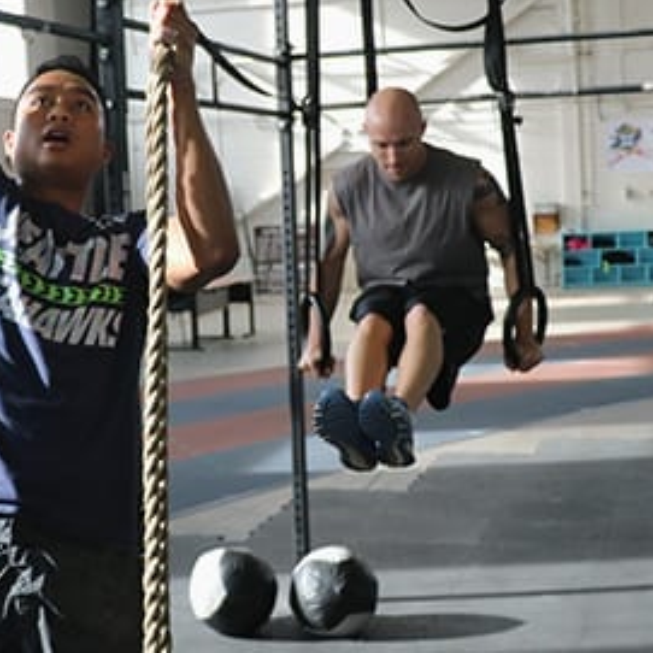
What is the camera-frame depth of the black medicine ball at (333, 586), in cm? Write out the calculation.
Opposite edges: (333, 545), (333, 637)
Physical span across the line of sight: about 26.4 cm
Span in pixels = 637 - 545 = 92 px
Focal length: about 1380 px
Depth = focal length * physical span / span in pixels = 1380 * 26.4 / 92 = 396.0 cm
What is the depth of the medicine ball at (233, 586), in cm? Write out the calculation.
Opposite edges: (232, 545), (232, 637)
Physical span across the line of sight: about 26.7 cm
Span in pixels = 637 - 545 = 92 px
Depth = focal length * physical span / span in pixels = 1380 * 26.7 / 92 = 400.5 cm
